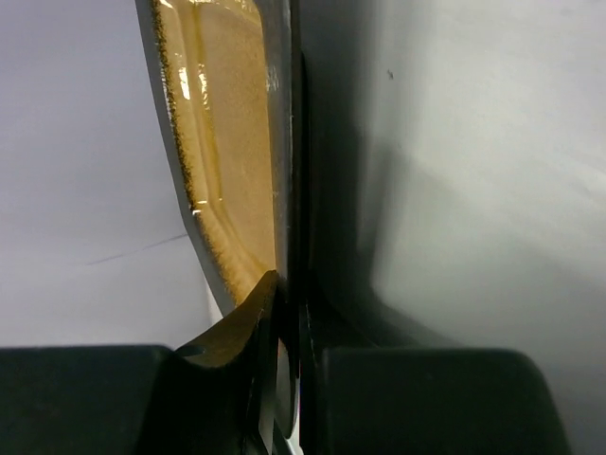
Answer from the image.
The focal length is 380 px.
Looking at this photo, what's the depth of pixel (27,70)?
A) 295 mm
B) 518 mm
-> A)
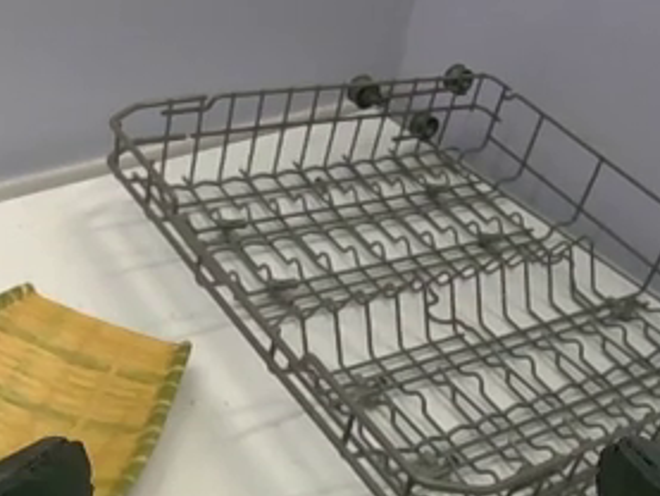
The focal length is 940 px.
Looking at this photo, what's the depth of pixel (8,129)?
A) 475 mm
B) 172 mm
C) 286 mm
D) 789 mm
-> D)
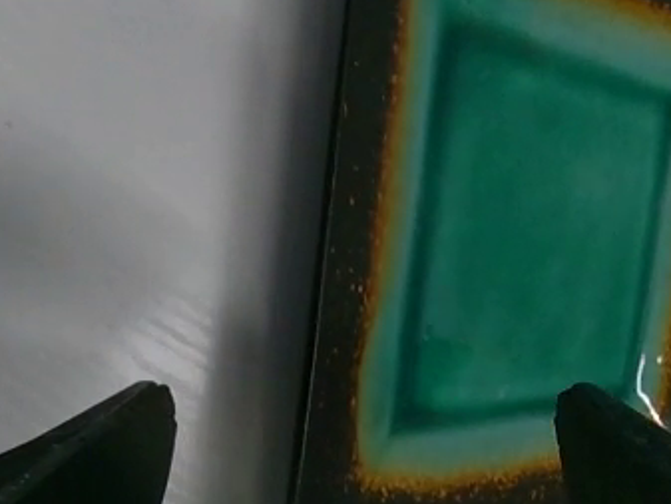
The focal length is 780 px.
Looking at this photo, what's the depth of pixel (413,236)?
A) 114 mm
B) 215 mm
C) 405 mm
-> B)
